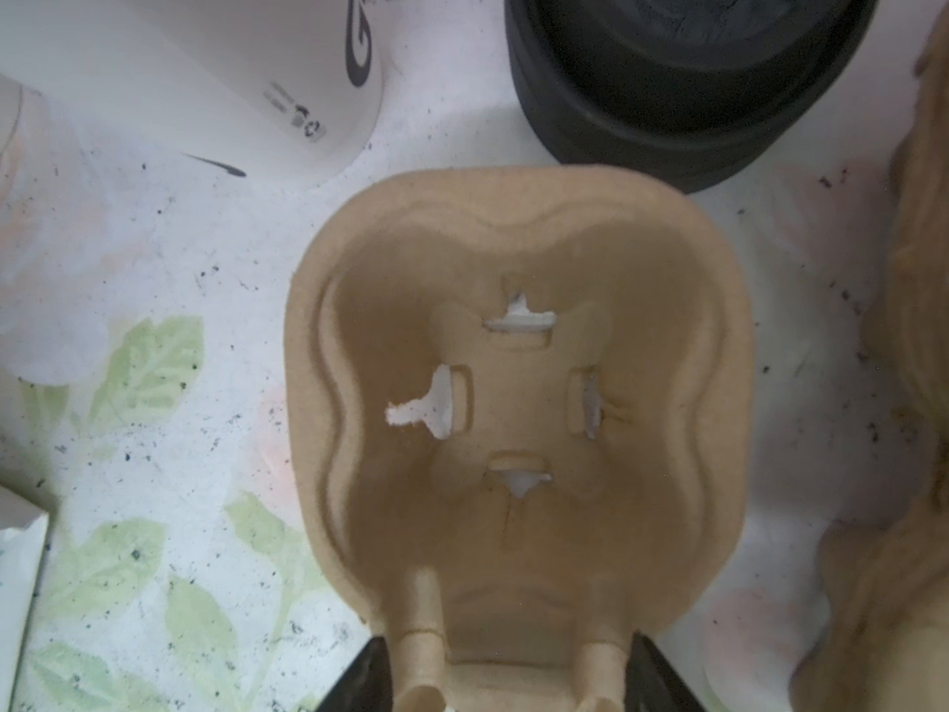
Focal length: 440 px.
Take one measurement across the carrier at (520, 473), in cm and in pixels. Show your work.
True span ≈ 9.7 cm
Endpoints: (294, 473), (746, 473)
Apparent span = 746 - 294 = 452 px
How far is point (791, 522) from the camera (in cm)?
13.9
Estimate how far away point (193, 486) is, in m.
0.156
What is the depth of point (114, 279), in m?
0.152
